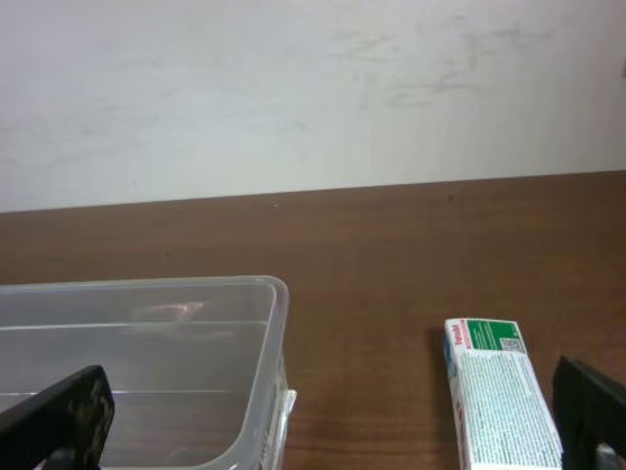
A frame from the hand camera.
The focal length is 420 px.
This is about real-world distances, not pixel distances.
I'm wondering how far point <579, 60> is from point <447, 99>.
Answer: 161 millimetres
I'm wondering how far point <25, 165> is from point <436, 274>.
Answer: 627 millimetres
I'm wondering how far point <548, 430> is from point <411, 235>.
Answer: 411 millimetres
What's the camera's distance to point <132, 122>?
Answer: 603 millimetres
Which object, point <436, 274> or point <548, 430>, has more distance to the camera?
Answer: point <436, 274>
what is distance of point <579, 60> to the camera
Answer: 517 millimetres
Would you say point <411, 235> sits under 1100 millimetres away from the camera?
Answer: yes
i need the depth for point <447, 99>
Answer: 556 millimetres
